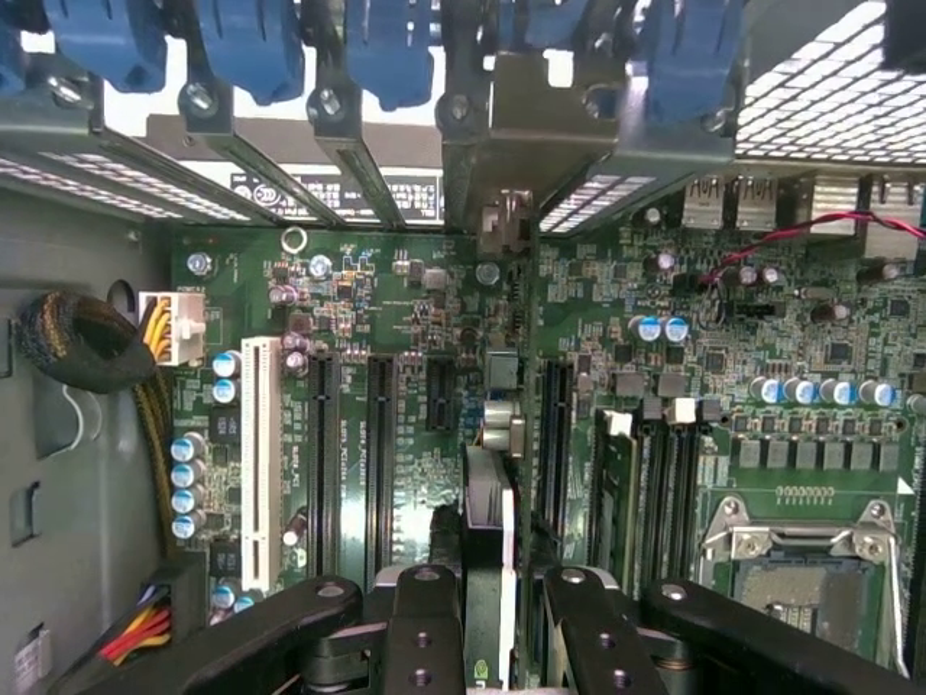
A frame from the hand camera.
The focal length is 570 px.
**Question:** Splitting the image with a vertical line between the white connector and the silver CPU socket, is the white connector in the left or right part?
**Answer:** Left

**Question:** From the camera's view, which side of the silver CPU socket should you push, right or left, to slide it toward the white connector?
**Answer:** Right

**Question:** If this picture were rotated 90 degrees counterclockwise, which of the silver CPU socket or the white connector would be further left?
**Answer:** The white connector

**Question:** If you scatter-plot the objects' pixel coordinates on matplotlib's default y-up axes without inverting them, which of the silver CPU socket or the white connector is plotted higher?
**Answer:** The silver CPU socket

